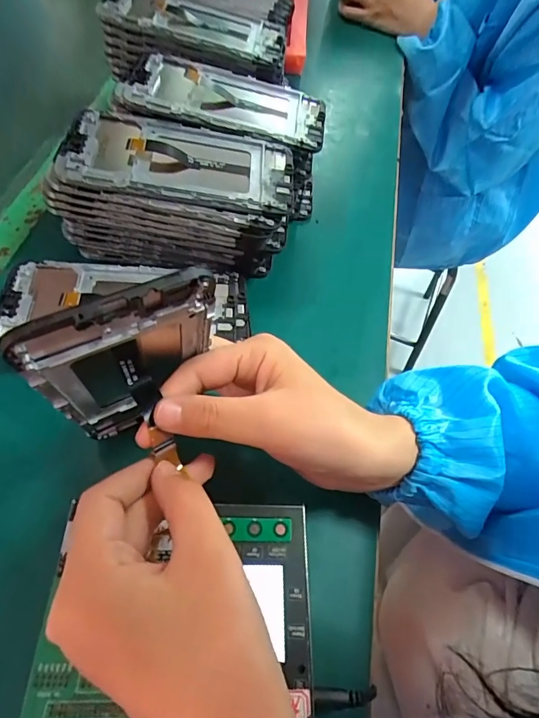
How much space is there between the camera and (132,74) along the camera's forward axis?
33.8 centimetres

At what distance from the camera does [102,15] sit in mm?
361

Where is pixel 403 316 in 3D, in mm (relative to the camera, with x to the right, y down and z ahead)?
(454, -145, 1421)

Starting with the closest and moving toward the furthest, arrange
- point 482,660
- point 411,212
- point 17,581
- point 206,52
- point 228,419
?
point 228,419, point 17,581, point 482,660, point 206,52, point 411,212

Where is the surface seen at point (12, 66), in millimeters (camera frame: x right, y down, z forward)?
(-297, -339, 485)

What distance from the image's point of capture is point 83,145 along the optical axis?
285mm

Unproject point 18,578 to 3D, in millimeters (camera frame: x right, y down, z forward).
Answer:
(-137, 120, 230)

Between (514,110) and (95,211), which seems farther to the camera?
(514,110)

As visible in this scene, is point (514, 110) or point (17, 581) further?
point (514, 110)

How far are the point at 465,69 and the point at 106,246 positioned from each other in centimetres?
55.4

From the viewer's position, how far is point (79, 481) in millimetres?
254

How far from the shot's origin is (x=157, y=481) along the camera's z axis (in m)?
0.186

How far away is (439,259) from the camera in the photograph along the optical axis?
2.808 ft

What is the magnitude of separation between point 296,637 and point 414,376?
153mm

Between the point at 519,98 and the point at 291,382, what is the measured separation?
1.874ft

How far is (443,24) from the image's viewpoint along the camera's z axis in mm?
533

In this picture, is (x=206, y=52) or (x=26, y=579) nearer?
(x=26, y=579)

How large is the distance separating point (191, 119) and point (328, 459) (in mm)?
279

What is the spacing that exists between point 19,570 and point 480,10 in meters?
0.742

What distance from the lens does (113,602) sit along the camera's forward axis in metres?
0.143

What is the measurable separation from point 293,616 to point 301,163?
33.0cm

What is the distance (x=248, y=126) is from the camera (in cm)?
33.4

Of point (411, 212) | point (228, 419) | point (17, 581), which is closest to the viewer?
point (228, 419)
